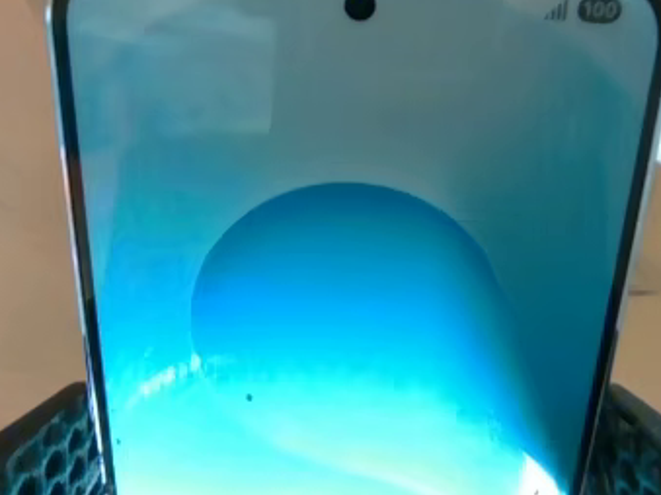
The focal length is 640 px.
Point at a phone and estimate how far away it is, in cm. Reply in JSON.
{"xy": [359, 119], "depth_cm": 7.5}
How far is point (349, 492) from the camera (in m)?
0.092
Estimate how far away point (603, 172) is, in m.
0.076
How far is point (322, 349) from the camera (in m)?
0.084
